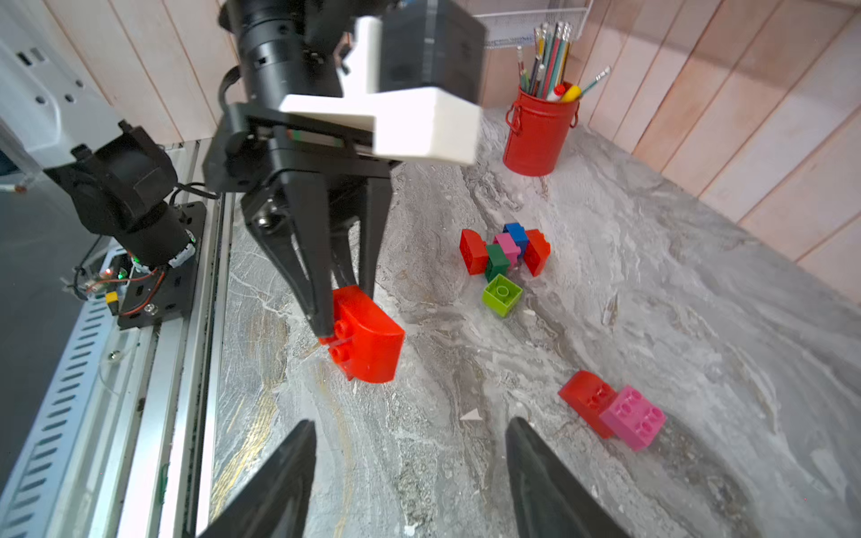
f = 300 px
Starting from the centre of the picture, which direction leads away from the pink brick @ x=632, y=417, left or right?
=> Left.
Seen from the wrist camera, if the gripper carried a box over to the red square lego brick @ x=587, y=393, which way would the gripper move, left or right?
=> Right.
